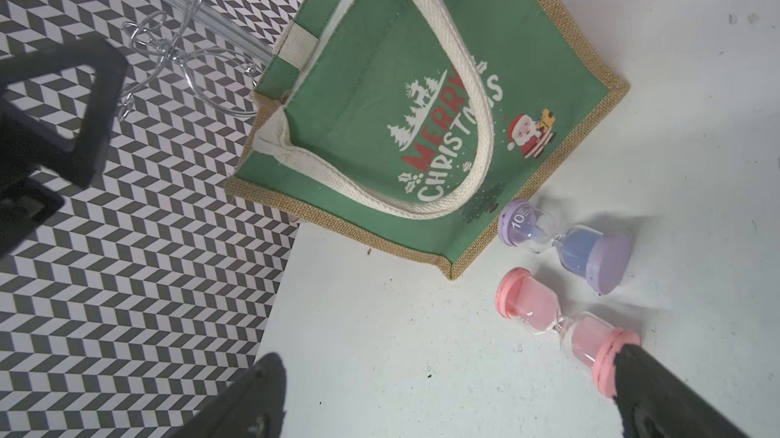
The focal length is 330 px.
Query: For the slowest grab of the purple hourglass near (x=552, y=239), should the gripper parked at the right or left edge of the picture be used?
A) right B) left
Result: B) left
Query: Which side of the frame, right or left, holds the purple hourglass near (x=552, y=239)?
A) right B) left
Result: A) right
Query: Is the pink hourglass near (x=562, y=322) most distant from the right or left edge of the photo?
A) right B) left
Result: B) left
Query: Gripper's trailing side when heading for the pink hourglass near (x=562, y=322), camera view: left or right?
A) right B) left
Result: B) left
